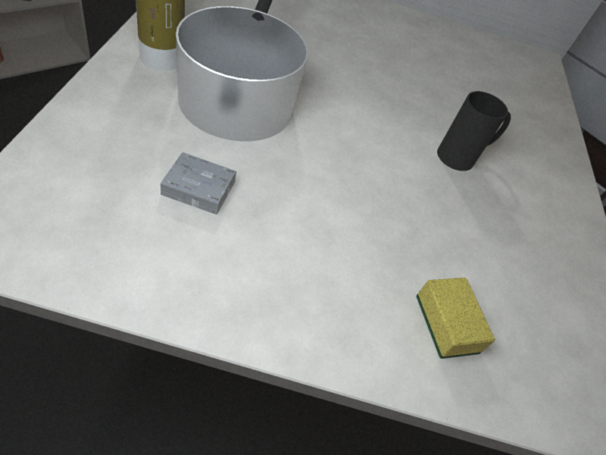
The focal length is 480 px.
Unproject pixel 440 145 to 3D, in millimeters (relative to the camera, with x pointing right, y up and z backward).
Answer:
(239, 142, -834)

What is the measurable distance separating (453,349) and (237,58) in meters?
0.61

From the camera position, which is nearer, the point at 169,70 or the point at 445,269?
the point at 445,269

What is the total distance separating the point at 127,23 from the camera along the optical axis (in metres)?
0.90

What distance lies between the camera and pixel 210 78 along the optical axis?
675 mm

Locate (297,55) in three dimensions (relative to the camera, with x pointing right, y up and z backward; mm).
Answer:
(-9, 283, -790)

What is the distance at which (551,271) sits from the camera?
721 millimetres

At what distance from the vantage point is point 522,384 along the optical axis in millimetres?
592

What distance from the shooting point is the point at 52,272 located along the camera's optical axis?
557 mm

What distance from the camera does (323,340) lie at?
0.57m

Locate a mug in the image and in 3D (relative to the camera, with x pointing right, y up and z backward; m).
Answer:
[473,130], at (0.271, 0.153, -0.762)

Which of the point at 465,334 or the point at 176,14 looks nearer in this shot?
the point at 465,334

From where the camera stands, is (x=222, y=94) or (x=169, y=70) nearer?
(x=222, y=94)

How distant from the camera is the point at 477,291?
0.67m

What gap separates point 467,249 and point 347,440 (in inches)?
29.32

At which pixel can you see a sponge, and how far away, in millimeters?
(454,318), 582 millimeters

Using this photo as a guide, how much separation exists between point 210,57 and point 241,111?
0.618 ft

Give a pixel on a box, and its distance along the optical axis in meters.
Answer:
(198, 183), 0.655 meters

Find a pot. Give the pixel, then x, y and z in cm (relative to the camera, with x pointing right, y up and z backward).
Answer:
[242, 57], at (-10.7, 30.3, -85.6)

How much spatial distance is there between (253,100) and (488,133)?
0.38 metres

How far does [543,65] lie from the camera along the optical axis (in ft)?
3.72
